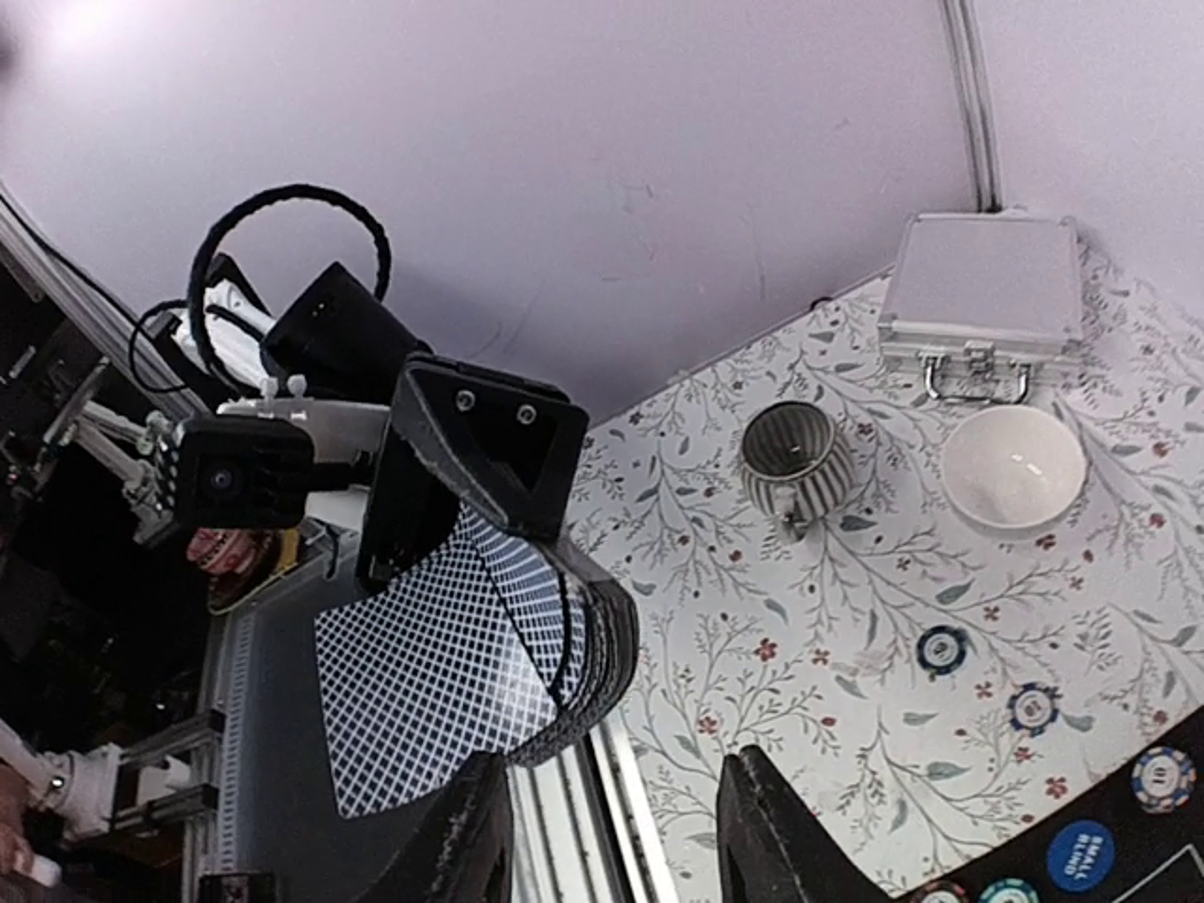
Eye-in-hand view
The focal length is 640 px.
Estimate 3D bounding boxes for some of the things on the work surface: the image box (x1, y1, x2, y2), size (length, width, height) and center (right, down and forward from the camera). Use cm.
white bowl: [941, 406, 1087, 534]; [11.3, 9.9, 6.0]; [33.1, 2.5, 44.5] cm
striped mug: [739, 401, 854, 542]; [11.1, 9.4, 7.8]; [17.1, 2.5, 53.4] cm

